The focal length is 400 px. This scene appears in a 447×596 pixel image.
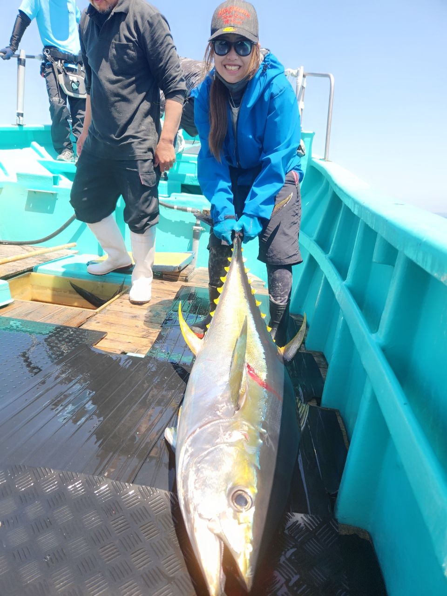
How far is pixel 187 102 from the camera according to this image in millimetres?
3541

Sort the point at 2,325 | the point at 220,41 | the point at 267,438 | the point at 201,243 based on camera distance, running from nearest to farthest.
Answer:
1. the point at 267,438
2. the point at 220,41
3. the point at 2,325
4. the point at 201,243

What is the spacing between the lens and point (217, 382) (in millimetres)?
1522

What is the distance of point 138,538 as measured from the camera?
1265 mm

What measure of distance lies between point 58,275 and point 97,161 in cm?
120

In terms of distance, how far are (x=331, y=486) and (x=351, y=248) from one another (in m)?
1.51

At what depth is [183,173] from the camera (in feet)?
17.8

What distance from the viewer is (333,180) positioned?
2668mm

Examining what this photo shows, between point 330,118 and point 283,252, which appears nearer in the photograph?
point 283,252

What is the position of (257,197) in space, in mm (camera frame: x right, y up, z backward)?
(189, 557, -2186)

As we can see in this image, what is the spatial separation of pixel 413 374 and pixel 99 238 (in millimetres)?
2824

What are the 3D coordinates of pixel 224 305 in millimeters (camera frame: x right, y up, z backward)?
(6, -39, -1984)

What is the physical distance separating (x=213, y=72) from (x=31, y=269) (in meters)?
2.46

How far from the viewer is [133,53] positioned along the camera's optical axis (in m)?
2.63

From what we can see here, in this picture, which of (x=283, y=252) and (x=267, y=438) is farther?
(x=283, y=252)

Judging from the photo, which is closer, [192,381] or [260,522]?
[260,522]

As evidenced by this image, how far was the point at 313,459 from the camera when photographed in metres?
1.66

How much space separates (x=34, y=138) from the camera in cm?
688

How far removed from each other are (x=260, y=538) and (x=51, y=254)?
3.80m

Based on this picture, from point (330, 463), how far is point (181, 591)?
2.56ft

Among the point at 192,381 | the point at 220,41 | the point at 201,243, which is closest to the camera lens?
the point at 192,381

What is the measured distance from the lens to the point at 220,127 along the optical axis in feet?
7.45

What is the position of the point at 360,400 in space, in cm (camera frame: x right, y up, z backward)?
(60, -45, -172)
